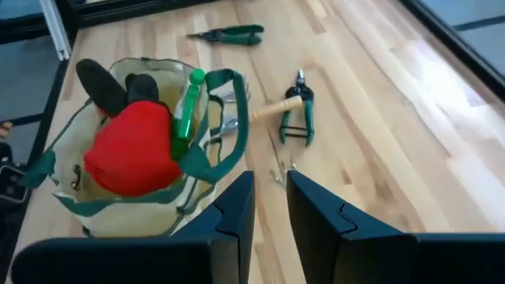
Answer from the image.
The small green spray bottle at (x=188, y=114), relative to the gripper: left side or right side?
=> Left, that's it.
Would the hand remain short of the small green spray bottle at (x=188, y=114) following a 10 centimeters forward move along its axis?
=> Yes
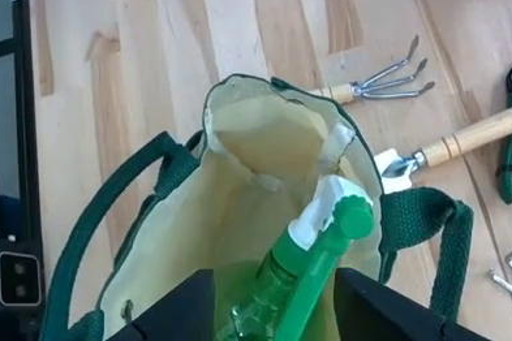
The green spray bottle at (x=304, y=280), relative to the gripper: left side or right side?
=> Right, that's it.
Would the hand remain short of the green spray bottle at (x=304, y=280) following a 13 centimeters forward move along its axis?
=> No
